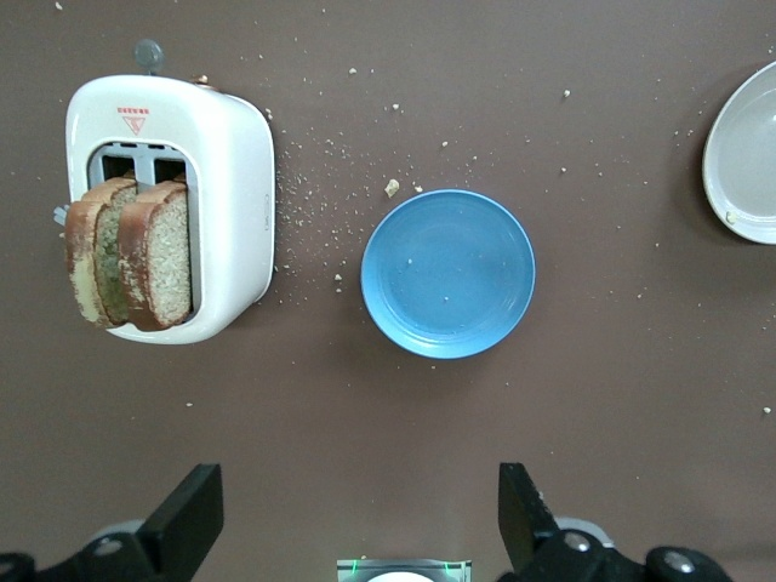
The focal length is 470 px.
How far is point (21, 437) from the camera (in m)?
0.622
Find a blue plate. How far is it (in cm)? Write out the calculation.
Position in the image: (449, 269)
Endpoints: (387, 335), (509, 213)
Apparent span = √((509 - 387)² + (335 - 213)²) = 173 px
Real span ≈ 19.6 cm
Depth = focal length · real span / apparent span = 470 · 19.6 / 173 = 53.2 cm
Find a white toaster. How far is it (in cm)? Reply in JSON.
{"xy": [160, 127], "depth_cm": 36.1}
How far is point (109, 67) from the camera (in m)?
0.497
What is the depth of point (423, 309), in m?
0.566
